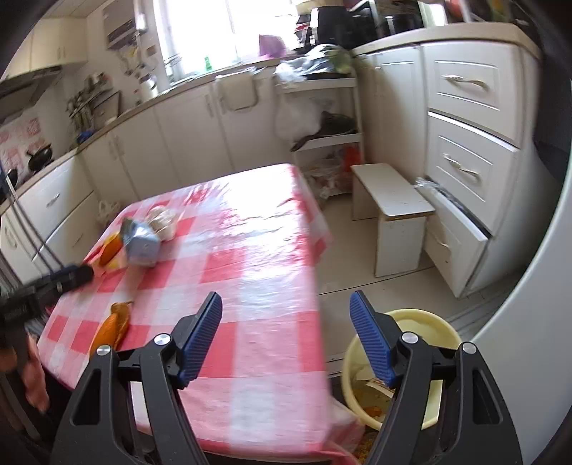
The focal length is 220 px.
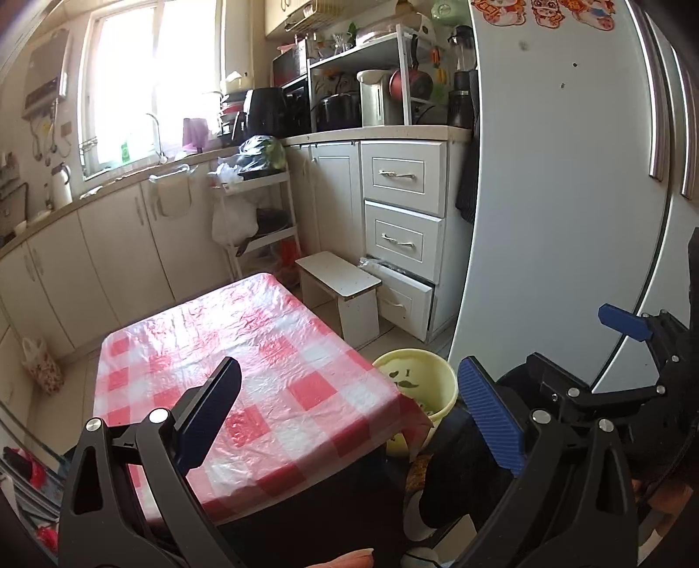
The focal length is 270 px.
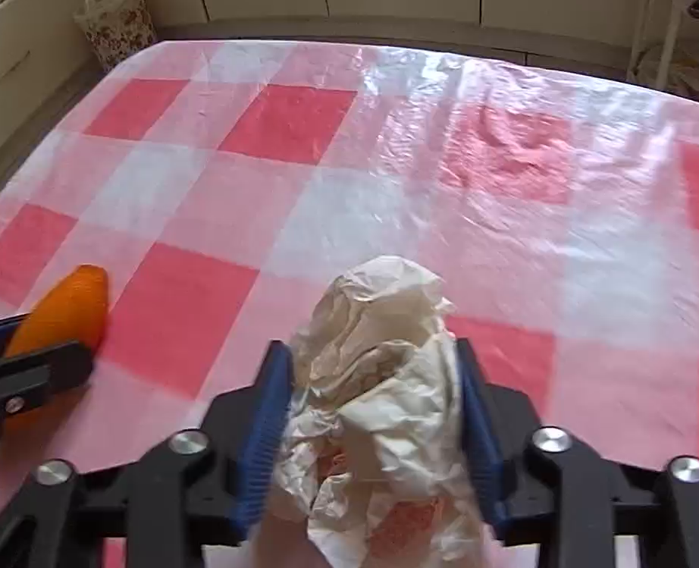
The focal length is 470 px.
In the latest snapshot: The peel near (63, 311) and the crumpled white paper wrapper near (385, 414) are 13 centimetres apart.
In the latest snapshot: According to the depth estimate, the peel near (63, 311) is 15 centimetres from the camera.
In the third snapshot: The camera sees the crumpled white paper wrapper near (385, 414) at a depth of 10 centimetres.
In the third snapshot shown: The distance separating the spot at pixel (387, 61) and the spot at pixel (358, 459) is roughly 21 centimetres.
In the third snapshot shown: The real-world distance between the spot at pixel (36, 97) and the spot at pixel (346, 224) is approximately 130 centimetres.
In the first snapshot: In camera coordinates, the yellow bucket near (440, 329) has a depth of 30 centimetres.
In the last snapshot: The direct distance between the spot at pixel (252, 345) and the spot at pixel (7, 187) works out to 21 centimetres.
